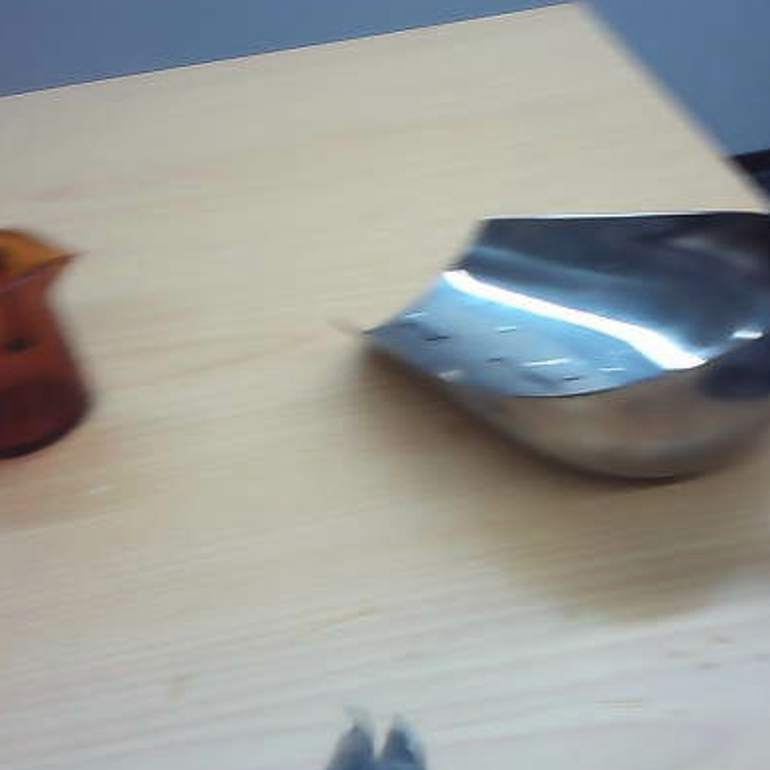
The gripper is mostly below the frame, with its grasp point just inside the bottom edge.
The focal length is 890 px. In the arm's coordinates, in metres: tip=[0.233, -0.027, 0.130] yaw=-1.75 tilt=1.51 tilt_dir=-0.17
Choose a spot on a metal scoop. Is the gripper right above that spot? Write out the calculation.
Metal scoop: pixel (609, 343)
Where the gripper would land: below the image
Error right in the image ≈ 0.046 m
Error up in the image ≈ 0.214 m
Image right, in the arm's axes = (cos(yaw), sin(yaw)) = (cos(-1.75), sin(-1.75)) = (-0.178, -0.984)
Image up, in the arm's axes = (-sin(yaw), cos(yaw)) = (0.984, -0.178)
Move = error right * image right + error up * image up = 0.046 * (-0.178, -0.984) + 0.214 * (0.984, -0.178) = (0.202, -0.083) m
New position = tip + move = (0.233, -0.027) + (0.202, -0.083) = (0.435, -0.110) m
Distance to move = sqrt(0.202^2 + (-0.083)^2) = 0.218 m
Lined up (within 0.02 m)? 0.218 >= 0.02, so no
